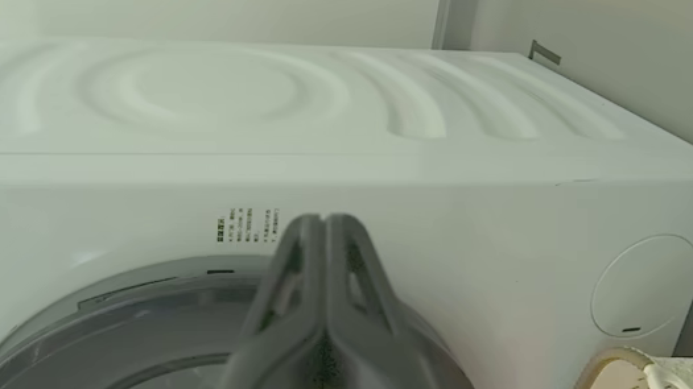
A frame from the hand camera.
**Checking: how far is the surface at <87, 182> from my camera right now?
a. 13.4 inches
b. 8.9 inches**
a

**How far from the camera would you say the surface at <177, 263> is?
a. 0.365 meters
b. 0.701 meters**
a

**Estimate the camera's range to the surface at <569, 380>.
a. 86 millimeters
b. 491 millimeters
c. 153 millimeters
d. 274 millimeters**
b

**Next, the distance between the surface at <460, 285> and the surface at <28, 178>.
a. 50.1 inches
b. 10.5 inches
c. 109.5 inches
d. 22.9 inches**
b

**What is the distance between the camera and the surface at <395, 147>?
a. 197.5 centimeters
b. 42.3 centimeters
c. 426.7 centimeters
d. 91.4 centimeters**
b

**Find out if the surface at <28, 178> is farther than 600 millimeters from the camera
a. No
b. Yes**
a

